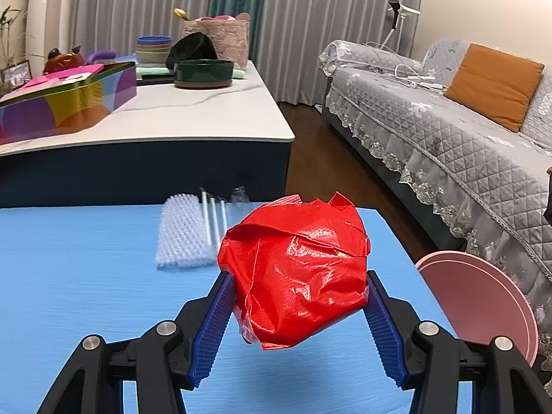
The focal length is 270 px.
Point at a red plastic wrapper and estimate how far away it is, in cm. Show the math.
Position in the image: (297, 259)
Edge pixels: (236, 288), (370, 246)
Apparent size = sqrt((370 - 236)^2 + (288 - 246)^2) = 140 px
True size ≈ 6.1 cm
Distance from the camera = focal length * true size / apparent size = 270 * 6.1 / 140 = 11.8 cm
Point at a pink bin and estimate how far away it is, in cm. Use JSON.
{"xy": [480, 300], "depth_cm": 38.7}
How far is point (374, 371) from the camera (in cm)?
19.5
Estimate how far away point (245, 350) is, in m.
0.200
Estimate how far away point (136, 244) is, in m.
0.270
